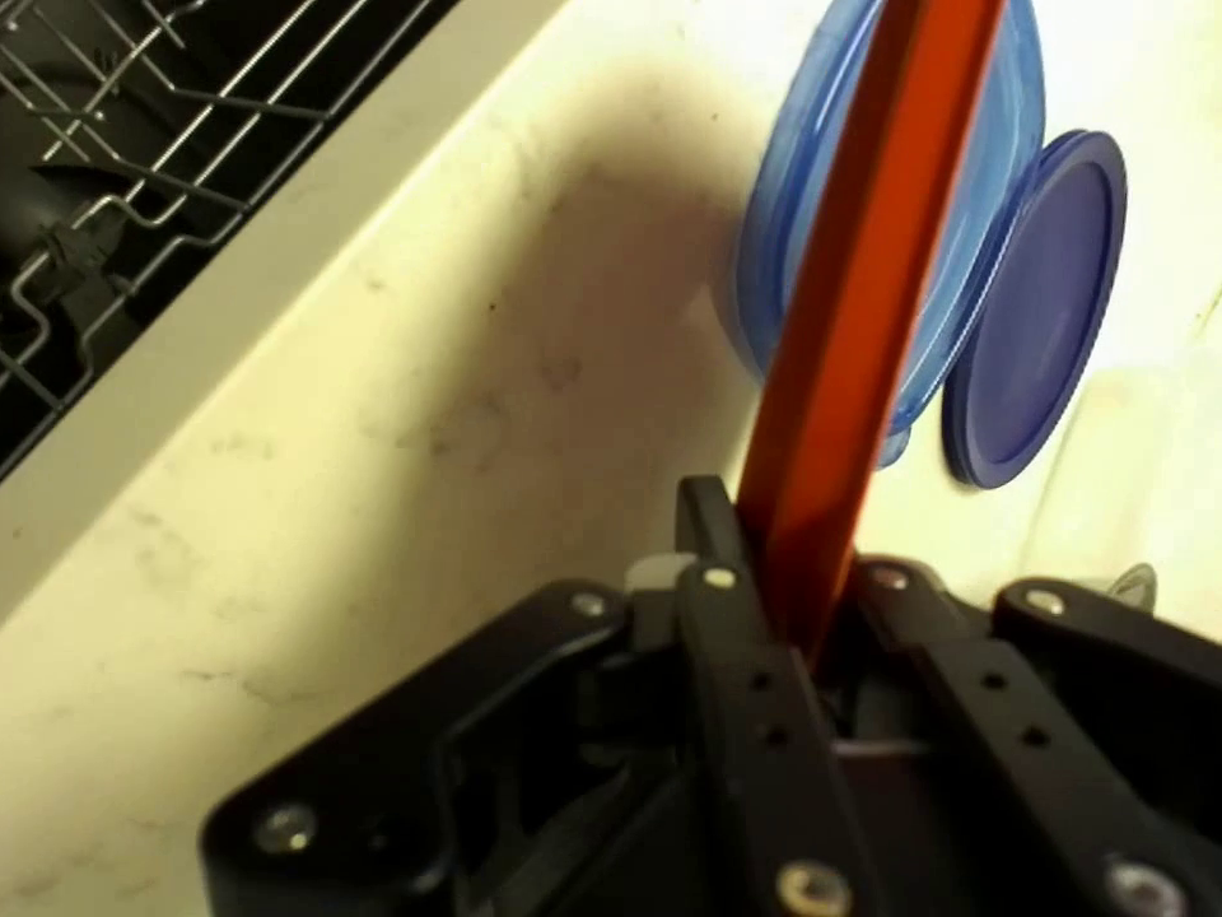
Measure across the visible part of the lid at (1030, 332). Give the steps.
True size ≈ 19.0 cm
Endpoints: (981, 487), (1095, 132)
Apparent size = √((1095 − 981)² + (487 − 132)²) = 373 px
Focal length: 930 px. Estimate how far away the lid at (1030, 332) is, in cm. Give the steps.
Distance = focal length × true size / apparent size = 930 × 19.0 / 373 = 47.4 cm
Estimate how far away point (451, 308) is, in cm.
21.9
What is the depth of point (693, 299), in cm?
28.4
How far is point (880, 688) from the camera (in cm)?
11.4
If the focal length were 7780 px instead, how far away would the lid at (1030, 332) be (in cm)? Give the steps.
Distance = focal length × true size / apparent size = 7780 × 19.0 / 373 = 396.3 cm
